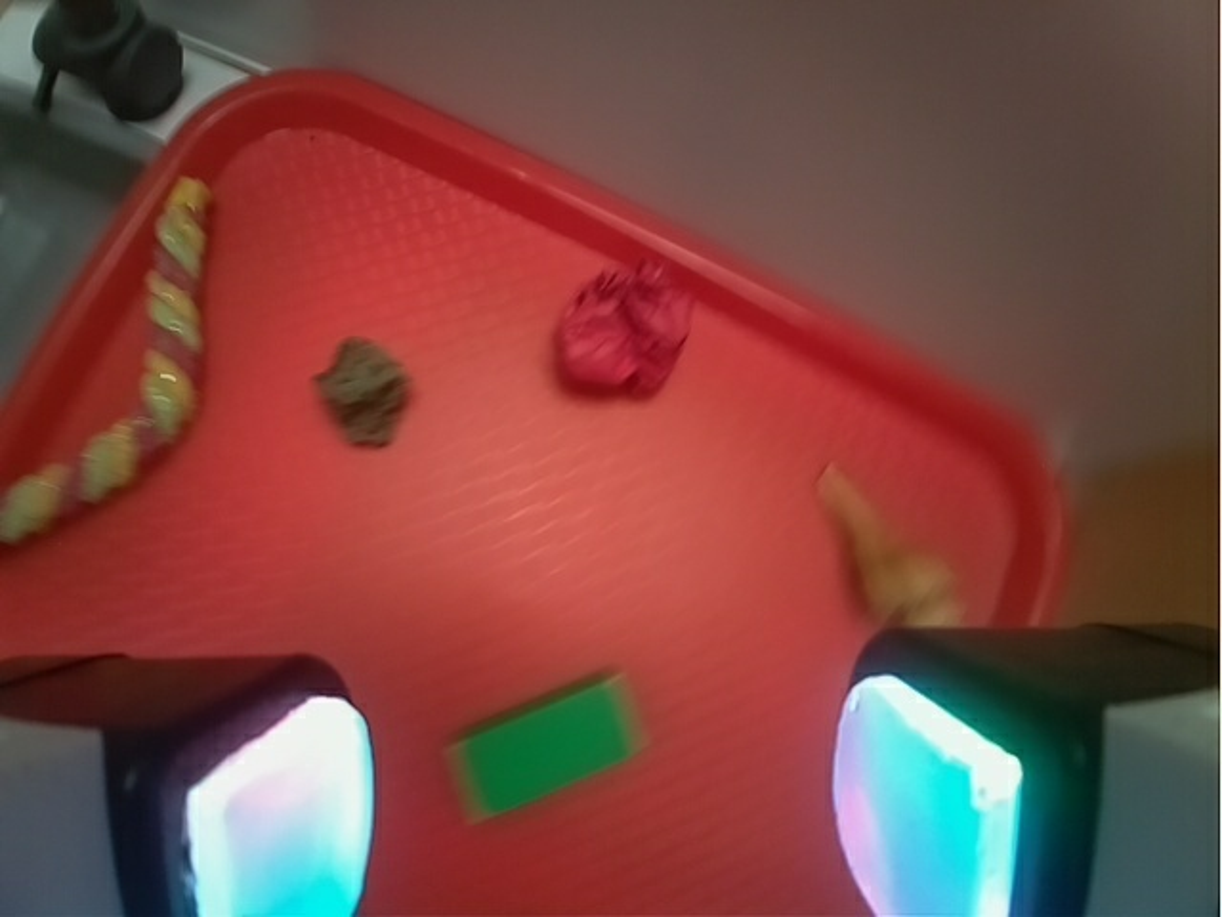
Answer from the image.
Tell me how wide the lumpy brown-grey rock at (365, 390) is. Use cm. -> approximately 3.6 centimetres
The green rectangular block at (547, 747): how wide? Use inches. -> approximately 1.5 inches
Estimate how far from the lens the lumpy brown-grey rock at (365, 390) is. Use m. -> approximately 0.251 metres
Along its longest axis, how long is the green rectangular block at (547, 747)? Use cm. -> approximately 7.7 centimetres
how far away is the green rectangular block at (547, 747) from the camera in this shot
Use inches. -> approximately 9.6 inches
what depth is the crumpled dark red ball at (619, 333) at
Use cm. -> approximately 27.0 centimetres
